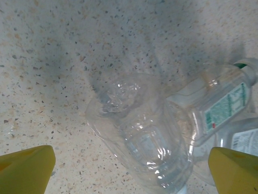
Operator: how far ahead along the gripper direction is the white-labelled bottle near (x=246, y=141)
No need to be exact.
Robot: 10 cm forward.
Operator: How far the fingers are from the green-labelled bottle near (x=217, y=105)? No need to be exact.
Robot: roughly 11 cm
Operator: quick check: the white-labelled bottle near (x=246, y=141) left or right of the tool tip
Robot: I'm going with right.
